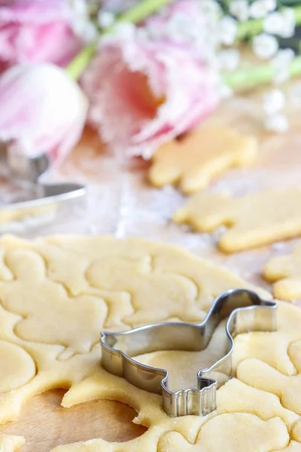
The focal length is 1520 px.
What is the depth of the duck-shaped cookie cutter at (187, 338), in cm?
68.1
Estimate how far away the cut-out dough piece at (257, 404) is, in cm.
66.3
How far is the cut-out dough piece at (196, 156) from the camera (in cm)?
82.8
